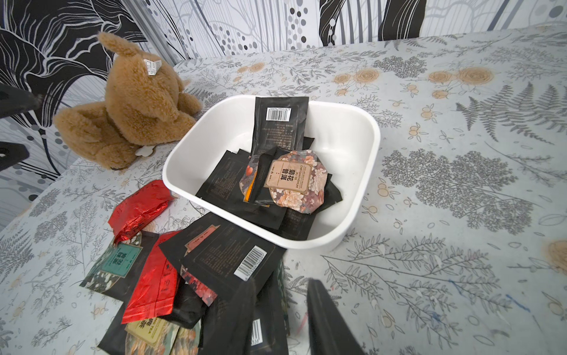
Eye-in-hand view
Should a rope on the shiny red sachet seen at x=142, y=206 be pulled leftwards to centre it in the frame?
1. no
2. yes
1
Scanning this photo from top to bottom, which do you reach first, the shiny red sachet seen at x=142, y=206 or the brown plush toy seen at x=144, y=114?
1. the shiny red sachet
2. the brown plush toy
2
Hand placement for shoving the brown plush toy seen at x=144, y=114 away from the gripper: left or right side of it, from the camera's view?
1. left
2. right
2
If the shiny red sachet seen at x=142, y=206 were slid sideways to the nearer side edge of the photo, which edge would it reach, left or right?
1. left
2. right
1
